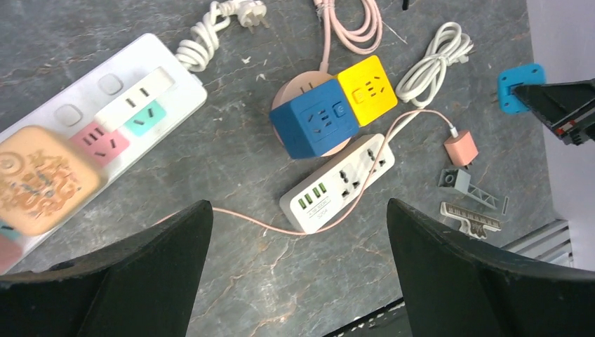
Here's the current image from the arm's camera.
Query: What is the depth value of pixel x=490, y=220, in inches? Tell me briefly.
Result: Roughly 20.4 inches from the viewpoint.
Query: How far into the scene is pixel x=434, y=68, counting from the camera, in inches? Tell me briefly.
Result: Estimated at 16.9 inches.
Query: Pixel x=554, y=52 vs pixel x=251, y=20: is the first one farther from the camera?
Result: Yes
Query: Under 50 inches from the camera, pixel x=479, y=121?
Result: Yes
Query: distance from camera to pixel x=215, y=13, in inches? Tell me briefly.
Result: Close to 12.4 inches.
